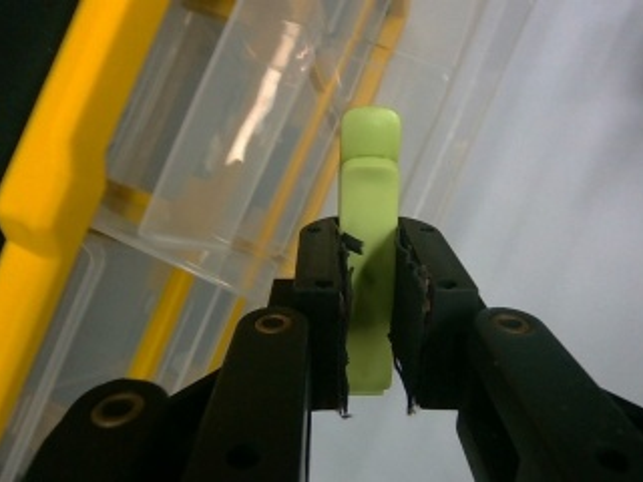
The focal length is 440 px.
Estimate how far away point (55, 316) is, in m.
0.132
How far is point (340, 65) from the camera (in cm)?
30.7
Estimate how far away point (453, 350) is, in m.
0.076
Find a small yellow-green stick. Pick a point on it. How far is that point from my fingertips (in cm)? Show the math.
Where the fingertips would meet: at (362, 270), depth ≈ 11.4 cm
Small yellow-green stick: at (368, 199), depth ≈ 8.4 cm
Ahead = object depth - fingertip depth = 8.4 - 11.4 = -3.0 cm
Right of the fingertips ≈ -0.1 cm
Down from the fingertips ≈ -1.5 cm
Distance = sqrt(ahead^2 + right^2 + down^2) = sqrt((-3.0)^2 + (-0.1)^2 + (-1.5)^2) = 3.4 cm
